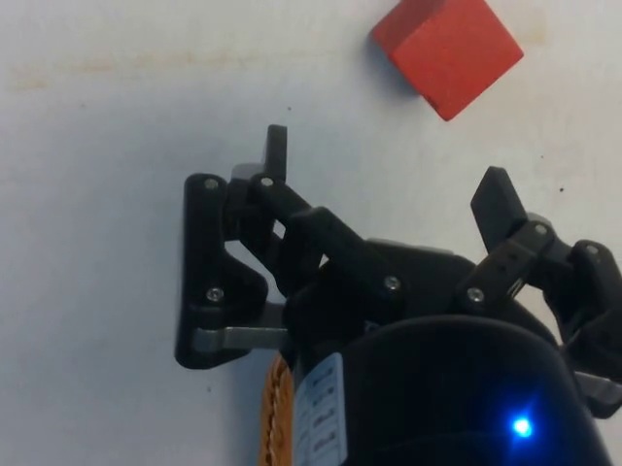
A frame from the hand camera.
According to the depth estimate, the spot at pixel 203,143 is three hundred fifty-one millimetres from the camera.
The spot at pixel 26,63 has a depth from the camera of three hundred twenty millimetres.
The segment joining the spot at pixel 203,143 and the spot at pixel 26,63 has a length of one hundred one millimetres.
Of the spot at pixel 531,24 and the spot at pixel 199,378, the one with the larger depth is the spot at pixel 199,378.
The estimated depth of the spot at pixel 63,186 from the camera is three hundred fifty-seven millimetres.
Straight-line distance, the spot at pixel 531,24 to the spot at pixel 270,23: one hundred forty-six millimetres.
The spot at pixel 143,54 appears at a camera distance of three hundred twenty-three millimetres.
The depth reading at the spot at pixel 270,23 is three hundred twenty-one millimetres.
